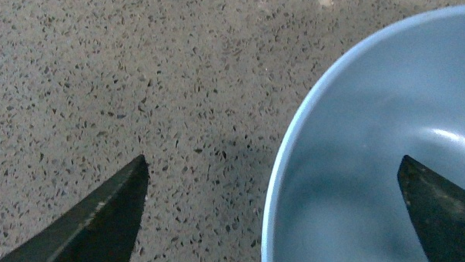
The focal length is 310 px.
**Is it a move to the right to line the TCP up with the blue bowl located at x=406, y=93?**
yes

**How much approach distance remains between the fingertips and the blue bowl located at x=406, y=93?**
0.024 meters more.

